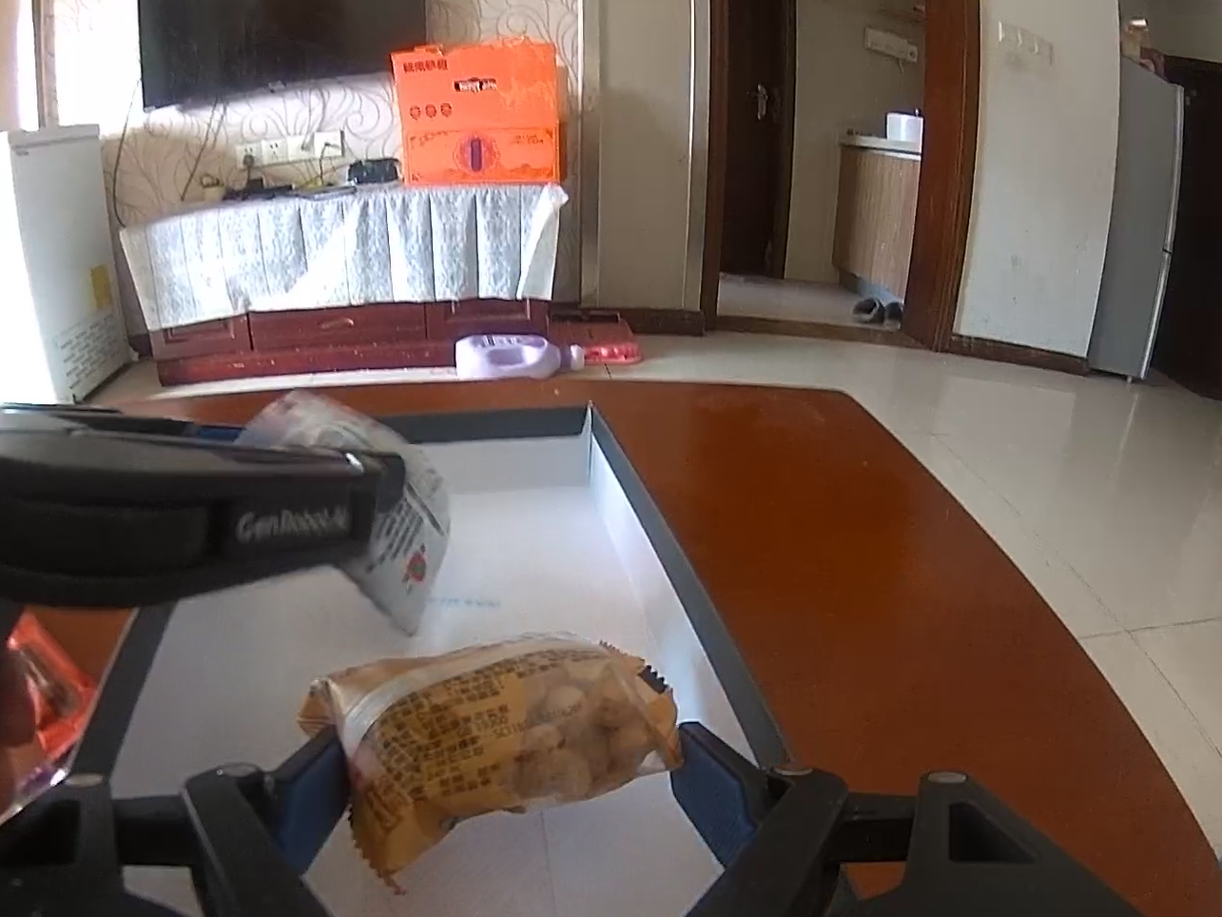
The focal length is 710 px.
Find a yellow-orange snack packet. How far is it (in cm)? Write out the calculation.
Position in the image: (533, 720)
Edges: (462, 650), (525, 808)
Span in pixels = sqrt((525 - 462)^2 + (808 - 650)^2) = 170 px
Actual span ≈ 2.9 cm
Distance from the camera = focal length * actual span / span in pixels = 710 * 2.9 / 170 = 12.1 cm
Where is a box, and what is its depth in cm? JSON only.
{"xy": [479, 110], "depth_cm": 148.1}
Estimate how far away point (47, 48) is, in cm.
159.5
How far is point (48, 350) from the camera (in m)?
1.64
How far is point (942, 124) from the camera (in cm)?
183.8
